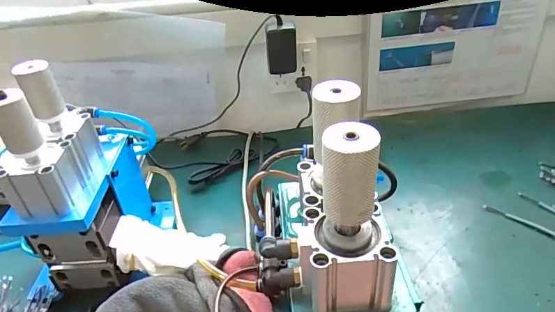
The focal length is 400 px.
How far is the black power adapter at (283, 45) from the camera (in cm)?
63.5
